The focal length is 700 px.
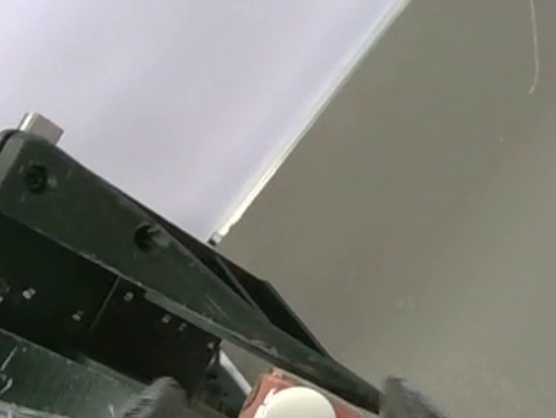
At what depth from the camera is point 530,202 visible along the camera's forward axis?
0.67 metres

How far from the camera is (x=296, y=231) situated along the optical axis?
0.84 metres

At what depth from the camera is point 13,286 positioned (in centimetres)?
19.6

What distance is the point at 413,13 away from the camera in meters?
0.88

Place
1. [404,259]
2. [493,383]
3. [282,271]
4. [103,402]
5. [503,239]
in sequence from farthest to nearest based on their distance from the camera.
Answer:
[282,271] → [404,259] → [503,239] → [493,383] → [103,402]

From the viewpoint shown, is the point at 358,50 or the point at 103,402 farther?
the point at 358,50

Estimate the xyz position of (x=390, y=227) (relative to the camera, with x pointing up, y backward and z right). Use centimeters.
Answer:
(-2.1, -75.4, 12.2)

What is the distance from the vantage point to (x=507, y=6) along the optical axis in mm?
799

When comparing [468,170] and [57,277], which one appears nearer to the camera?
[57,277]

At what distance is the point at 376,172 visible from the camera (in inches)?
31.62

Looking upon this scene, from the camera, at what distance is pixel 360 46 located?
0.92 meters

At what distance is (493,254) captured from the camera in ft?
2.18

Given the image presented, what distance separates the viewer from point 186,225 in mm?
967

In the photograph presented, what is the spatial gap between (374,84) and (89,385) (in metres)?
0.73

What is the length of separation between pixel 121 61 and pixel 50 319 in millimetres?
656

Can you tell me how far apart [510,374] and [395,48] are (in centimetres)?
44.4

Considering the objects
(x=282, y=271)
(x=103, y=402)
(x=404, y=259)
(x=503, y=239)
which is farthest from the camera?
(x=282, y=271)

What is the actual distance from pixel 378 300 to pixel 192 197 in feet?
1.11

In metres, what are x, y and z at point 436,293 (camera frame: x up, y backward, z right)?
(-0.084, -0.682, 0.158)

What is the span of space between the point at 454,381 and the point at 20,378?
517 mm

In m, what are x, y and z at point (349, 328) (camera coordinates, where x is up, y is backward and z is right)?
(-0.127, -0.726, 0.076)

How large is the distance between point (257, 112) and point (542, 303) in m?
0.48

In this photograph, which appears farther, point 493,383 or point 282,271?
point 282,271
